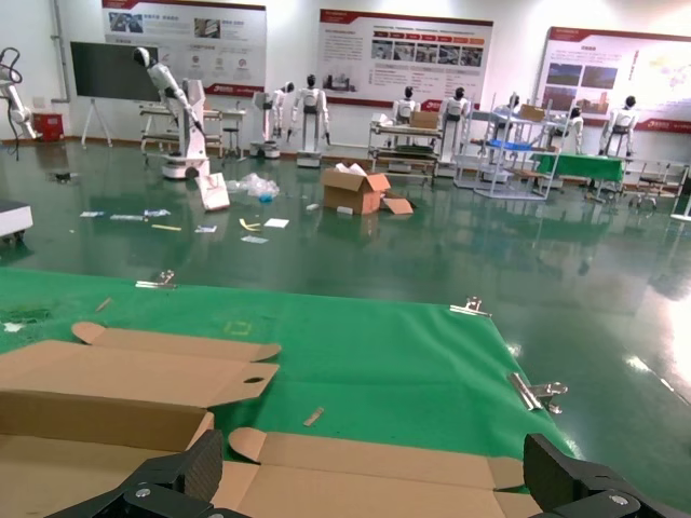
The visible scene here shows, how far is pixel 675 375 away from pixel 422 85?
5.54 m

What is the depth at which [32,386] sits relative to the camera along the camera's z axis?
0.43m

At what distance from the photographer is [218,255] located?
10.425 ft

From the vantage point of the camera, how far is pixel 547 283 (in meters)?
3.19

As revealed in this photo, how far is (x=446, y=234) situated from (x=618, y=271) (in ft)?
4.89

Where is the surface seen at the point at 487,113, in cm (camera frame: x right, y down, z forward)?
(197.0, -209.0, 594.2)

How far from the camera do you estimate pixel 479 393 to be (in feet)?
1.82

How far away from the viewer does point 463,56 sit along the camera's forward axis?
629.9cm

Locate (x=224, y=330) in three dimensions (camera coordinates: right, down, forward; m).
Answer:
(-0.195, 0.109, 0.666)

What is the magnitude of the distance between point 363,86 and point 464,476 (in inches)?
274.94

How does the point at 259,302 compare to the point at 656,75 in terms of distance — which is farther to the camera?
the point at 656,75

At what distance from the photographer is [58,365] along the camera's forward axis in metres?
0.50

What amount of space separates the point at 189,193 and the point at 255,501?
4805 mm

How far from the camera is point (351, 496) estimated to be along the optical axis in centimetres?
38.5

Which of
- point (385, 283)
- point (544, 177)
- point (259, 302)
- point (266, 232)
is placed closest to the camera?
point (259, 302)

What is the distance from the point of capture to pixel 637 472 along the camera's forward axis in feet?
4.99

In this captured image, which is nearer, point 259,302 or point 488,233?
point 259,302

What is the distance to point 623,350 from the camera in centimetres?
233.6

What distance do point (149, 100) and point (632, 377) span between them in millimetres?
6989

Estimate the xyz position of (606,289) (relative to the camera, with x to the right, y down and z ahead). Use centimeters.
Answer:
(192.6, 20.8, 312.8)

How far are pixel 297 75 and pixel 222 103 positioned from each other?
143.4cm

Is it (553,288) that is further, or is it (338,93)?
(338,93)

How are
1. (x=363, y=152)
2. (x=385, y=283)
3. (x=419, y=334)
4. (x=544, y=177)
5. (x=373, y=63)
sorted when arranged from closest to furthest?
(x=419, y=334), (x=385, y=283), (x=544, y=177), (x=373, y=63), (x=363, y=152)
